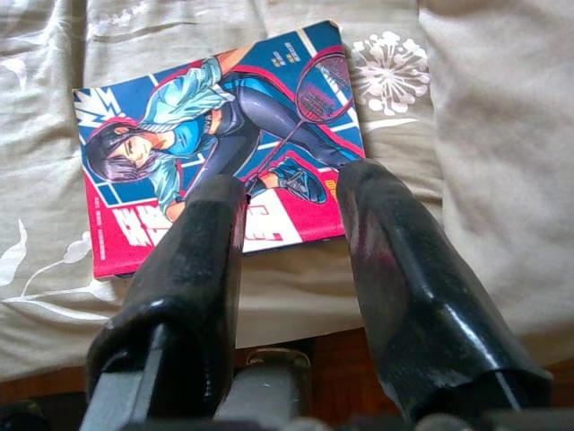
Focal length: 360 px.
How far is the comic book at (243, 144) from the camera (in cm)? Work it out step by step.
Actual size ≈ 20.1 cm
Endpoints: (84, 173), (357, 124)
Size in pixels = sqrt((357 - 84)^2 + (173 - 124)^2) = 277 px
Depth = focal length * actual size / size in pixels = 360 * 20.1 / 277 = 26.1 cm
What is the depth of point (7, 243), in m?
0.283
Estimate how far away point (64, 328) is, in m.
0.279
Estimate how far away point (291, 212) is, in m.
0.237
